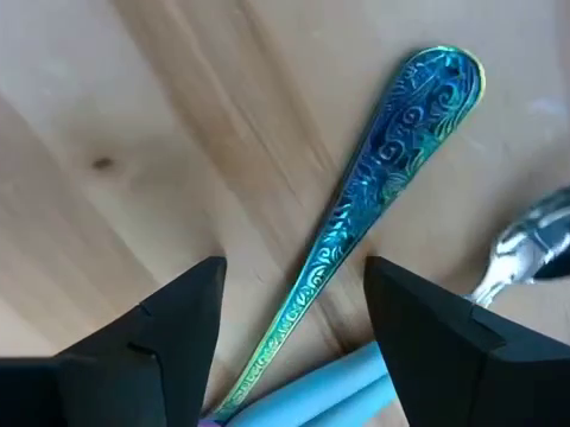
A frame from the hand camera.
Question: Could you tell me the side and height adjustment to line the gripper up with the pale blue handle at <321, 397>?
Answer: right: 1 cm, then down: 4 cm

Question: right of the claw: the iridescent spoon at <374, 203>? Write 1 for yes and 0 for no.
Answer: 1

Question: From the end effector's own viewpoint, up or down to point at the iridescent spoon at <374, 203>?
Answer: up

